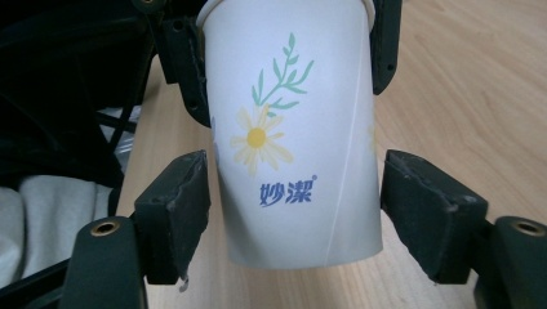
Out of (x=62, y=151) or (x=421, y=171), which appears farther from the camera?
(x=62, y=151)

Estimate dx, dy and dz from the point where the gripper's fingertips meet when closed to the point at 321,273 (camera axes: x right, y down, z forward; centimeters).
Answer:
(2.3, 6.9, 7.1)

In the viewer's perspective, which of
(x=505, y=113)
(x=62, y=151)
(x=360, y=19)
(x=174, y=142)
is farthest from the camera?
(x=62, y=151)

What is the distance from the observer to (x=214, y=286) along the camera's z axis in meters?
0.19

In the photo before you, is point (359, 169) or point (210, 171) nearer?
point (359, 169)

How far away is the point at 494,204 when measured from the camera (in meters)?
0.19

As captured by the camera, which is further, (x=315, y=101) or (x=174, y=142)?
(x=174, y=142)

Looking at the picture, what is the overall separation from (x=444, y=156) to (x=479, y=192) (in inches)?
1.43

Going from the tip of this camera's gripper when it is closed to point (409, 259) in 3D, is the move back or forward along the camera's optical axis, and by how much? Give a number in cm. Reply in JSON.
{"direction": "forward", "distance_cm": 6.4}

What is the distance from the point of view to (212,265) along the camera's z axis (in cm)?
20.3

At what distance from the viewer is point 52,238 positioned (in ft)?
0.83

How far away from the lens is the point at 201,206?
0.285 ft

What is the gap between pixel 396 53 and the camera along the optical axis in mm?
111

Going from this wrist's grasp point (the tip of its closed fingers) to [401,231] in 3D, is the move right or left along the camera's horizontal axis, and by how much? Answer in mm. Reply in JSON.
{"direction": "right", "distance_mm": 30}

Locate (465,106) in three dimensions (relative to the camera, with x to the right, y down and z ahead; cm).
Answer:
(17.1, -4.4, 24.7)

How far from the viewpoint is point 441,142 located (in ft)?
0.75

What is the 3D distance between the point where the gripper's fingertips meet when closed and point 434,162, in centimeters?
15.7

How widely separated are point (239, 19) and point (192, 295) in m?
0.18

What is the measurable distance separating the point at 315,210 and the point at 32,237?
28.2 centimetres

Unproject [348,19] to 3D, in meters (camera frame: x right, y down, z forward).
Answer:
(0.023, -0.041, 0.085)

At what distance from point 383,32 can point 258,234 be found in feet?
0.29

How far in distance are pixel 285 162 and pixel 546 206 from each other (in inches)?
8.00

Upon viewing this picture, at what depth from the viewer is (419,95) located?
266 mm

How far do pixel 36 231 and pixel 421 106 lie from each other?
36.7 centimetres

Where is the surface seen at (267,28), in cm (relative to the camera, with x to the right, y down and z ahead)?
(-0.1, -3.5, 7.8)

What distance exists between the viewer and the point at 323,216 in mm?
78

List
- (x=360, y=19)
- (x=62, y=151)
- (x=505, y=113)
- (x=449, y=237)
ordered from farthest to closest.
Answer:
(x=62, y=151), (x=505, y=113), (x=360, y=19), (x=449, y=237)
